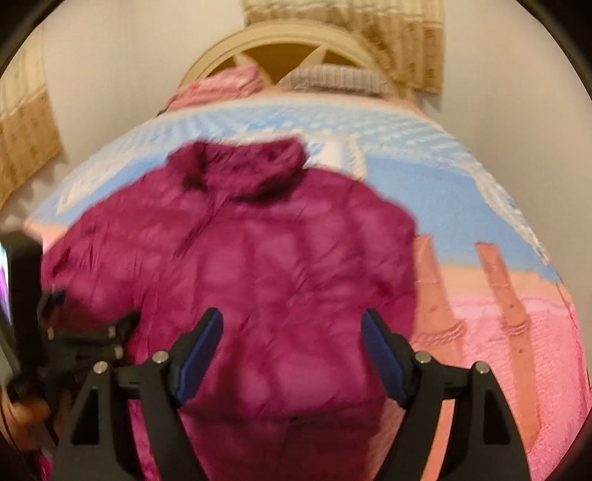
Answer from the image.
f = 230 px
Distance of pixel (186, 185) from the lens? 29.3 centimetres
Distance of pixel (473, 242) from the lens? 23.1 centimetres
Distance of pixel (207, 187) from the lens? 28.3 centimetres
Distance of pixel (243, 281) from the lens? 18.4 centimetres
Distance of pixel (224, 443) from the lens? 10.0 centimetres
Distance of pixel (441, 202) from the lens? 29.0 centimetres
